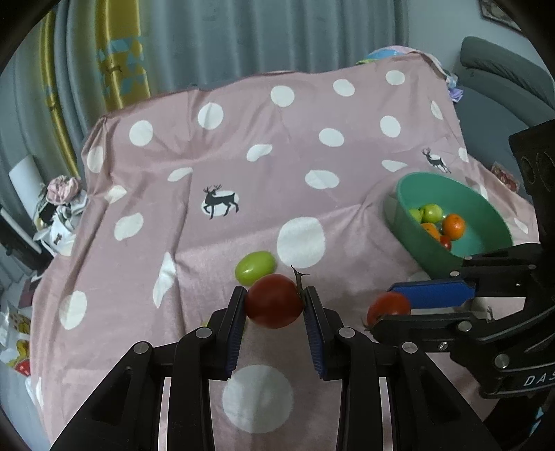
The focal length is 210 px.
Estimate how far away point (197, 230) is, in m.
0.311
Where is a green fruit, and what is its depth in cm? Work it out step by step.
Pixel: (255, 265)
Opposite edges: (235, 277), (273, 256)
Size in pixels = sqrt((273 - 235)^2 + (277 - 256)^2) = 43 px
Real size ≈ 5.0 cm
Depth = focal length * real size / size in pixels = 210 * 5.0 / 43 = 24.4 cm
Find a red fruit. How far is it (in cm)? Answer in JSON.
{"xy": [272, 303], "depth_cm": 9.9}
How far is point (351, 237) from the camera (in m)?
0.272
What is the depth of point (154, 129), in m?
0.430
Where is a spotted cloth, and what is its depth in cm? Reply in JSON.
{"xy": [295, 162], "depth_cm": 44.7}
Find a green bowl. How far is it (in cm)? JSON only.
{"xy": [451, 201], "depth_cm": 27.8}
